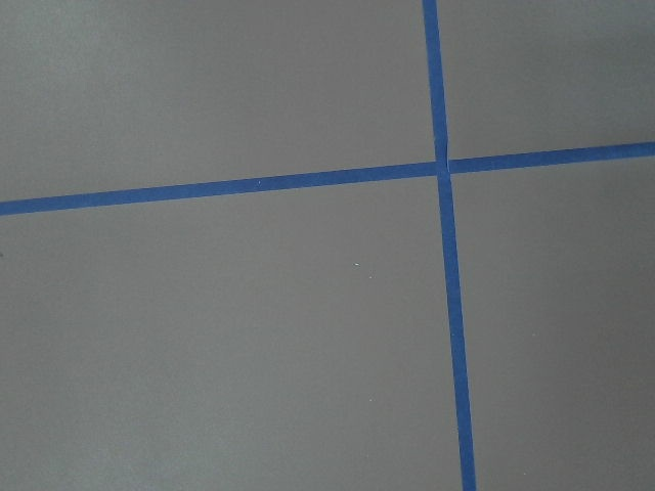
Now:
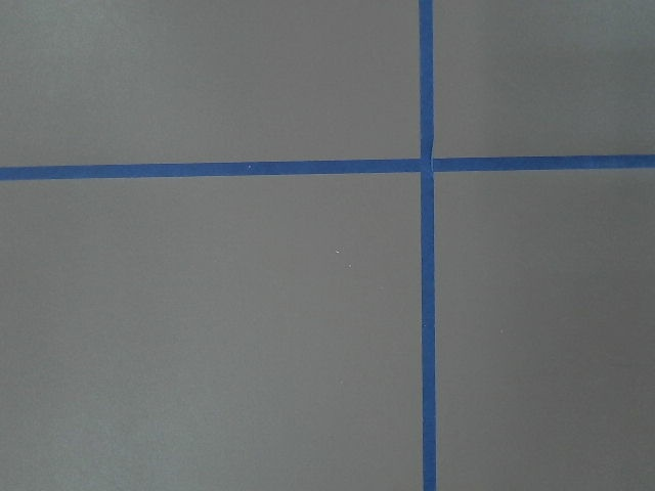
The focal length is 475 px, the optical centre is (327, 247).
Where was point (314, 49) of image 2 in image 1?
[318, 57]
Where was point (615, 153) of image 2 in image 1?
[638, 141]
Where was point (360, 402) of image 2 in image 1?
[391, 419]
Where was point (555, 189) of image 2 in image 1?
[578, 183]
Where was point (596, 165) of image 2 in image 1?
[618, 155]
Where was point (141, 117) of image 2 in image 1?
[145, 139]
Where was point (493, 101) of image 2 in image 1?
[507, 97]
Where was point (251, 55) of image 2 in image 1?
[253, 68]
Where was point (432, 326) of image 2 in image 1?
[461, 335]
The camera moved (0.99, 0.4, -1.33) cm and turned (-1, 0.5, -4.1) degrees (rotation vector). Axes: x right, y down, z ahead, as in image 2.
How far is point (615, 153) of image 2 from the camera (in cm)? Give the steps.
In image 1: (638, 141)
Lens distortion: small
With the camera's turn undone = (638, 141) rotated by (1, -0.5, 4.1) degrees = (640, 155)
Disparity in x = 640 - 615 = 25 px
Pixels from centre = 640 - 327 = 313 px
Depth = (focal length * move right - pixels from centre * move ahead) / disparity = (475 * 0.99 - 313 * (-1.33)) / 25 = (470.25 - (-416.29)) / 25 = 886.54 / 25 = 35.5 cm
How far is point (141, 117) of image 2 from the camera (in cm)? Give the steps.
In image 1: (145, 139)
Lens distortion: small
With the camera's turn undone = (145, 139) rotated by (1, -0.5, 4.1) degrees = (148, 117)
Disparity in x = 148 - 141 = 7 px, too small to triangulate
Depth ≈ 35.6 cm
